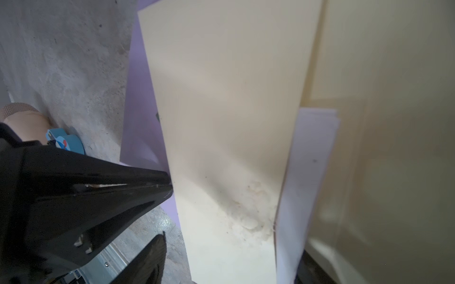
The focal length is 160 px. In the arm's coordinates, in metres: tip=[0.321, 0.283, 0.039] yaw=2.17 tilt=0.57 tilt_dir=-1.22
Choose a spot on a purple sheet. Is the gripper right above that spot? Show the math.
Purple sheet: at (143, 150)
Going straight down, the gripper lands at: (230, 226)
Gap right in the picture ≈ -0.091 m
Gap up in the picture ≈ 0.033 m
Picture right, in the arm's axes = (cos(yaw), sin(yaw)) = (cos(2.17), sin(2.17)) = (-0.564, 0.826)
Picture up, in the arm's axes = (-sin(yaw), cos(yaw)) = (-0.826, -0.564)
Move = gap right * picture right + gap up * picture up = -0.091 * (-0.564, 0.826) + 0.033 * (-0.826, -0.564) = (0.024, -0.094) m
New position = tip + move = (0.321, 0.283) + (0.024, -0.094) = (0.345, 0.189) m
Distance to move = sqrt(0.024^2 + (-0.094)^2) = 0.097 m
Lined up (within 0.02 m)? 0.097 >= 0.02, so no
